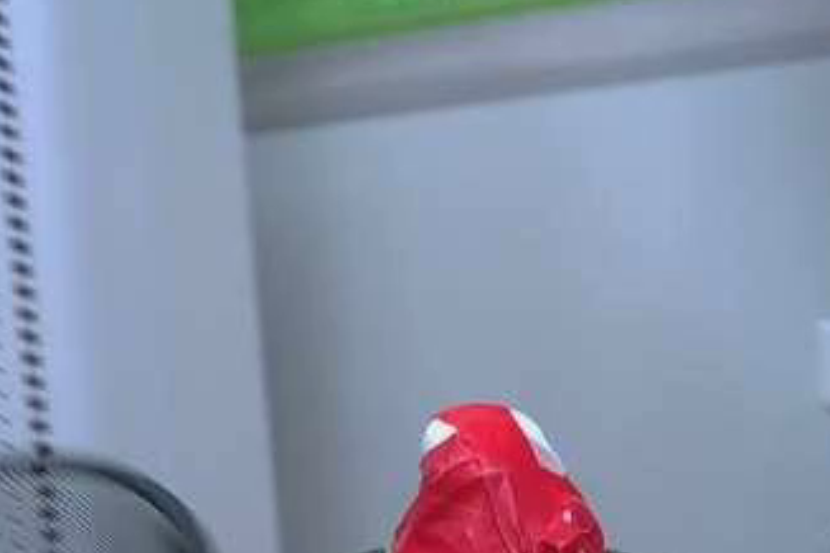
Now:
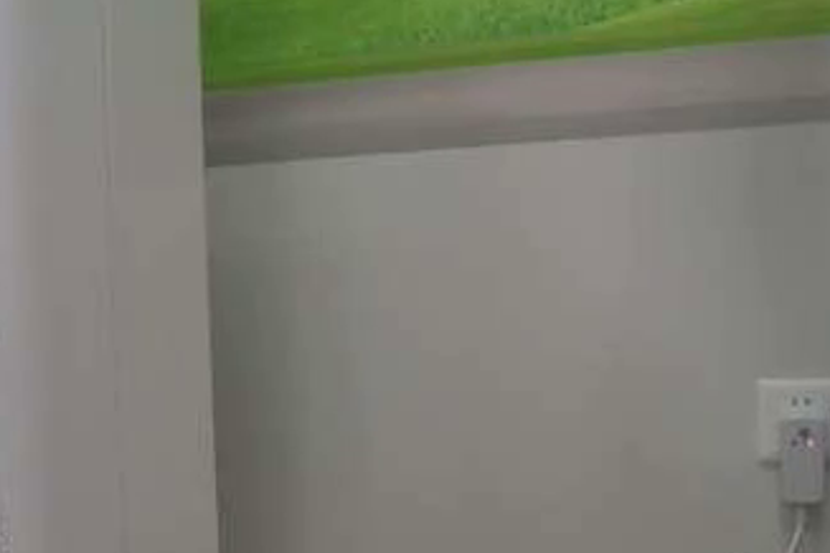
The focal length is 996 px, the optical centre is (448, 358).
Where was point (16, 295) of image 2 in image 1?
[64, 264]
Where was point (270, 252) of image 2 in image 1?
[311, 220]
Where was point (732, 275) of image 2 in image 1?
[788, 216]
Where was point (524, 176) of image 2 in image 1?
[567, 126]
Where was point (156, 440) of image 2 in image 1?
[210, 410]
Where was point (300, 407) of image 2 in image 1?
[350, 375]
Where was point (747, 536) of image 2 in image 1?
[816, 485]
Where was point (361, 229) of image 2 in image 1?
[403, 191]
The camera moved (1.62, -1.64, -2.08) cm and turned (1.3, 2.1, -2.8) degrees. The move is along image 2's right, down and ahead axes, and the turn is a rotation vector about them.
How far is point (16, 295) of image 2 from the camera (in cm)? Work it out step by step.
Same point in image 1: (64, 264)
Lens distortion: small
Corrected for the turn = (64, 264) rotated by (-1.3, -2.1, 2.8) degrees = (27, 266)
Disparity in y = 266 - 295 = -29 px
Pixels from centre = 266 - 358 = -92 px
Depth = (focal length · move down - pixels from centre · move ahead) / disparity = (996 · (-1.64) - (-92) · (-2.08)) / (-29) = (-1633.44 - 191.36) / (-29) = -1824.8 / (-29) = 62.9 cm
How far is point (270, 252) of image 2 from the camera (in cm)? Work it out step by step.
Same point in image 1: (311, 220)
Lens distortion: small
Corrected for the turn = (311, 220) rotated by (-1.3, -2.1, 2.8) degrees = (280, 235)
Disparity in y = 235 - 252 = -17 px
Pixels from centre = 235 - 358 = -123 px
Depth = (focal length · move down - pixels from centre · move ahead) / disparity = (996 · (-1.64) - (-123) · (-2.08)) / (-17) = (-1633.44 - 255.84) / (-17) = -1889.28 / (-17) = 111.1 cm
